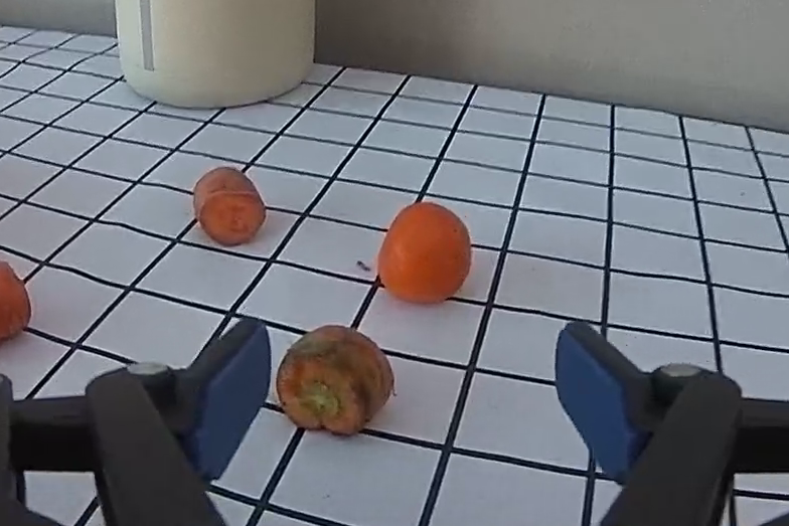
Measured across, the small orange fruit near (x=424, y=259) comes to 3.6 centimeters.
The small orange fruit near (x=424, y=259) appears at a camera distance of 28.7 centimeters.
